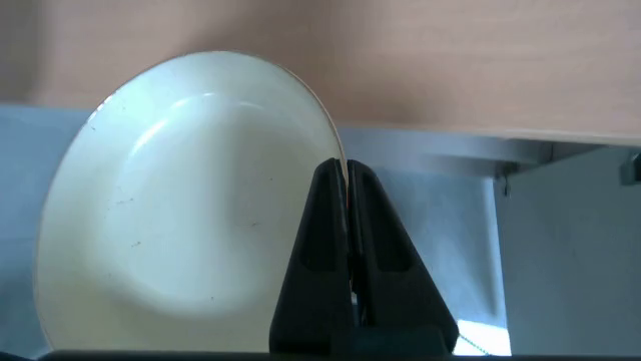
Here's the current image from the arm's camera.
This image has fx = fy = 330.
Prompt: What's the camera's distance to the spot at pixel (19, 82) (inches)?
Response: 10.3 in.

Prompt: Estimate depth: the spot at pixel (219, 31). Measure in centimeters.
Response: 21.5 cm.

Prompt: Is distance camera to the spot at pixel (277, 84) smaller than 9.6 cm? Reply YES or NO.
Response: NO.

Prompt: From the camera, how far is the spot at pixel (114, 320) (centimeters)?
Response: 16.1 cm.

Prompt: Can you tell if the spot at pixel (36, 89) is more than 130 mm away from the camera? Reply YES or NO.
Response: YES.

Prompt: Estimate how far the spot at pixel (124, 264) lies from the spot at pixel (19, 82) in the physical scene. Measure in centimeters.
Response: 20.7 cm.

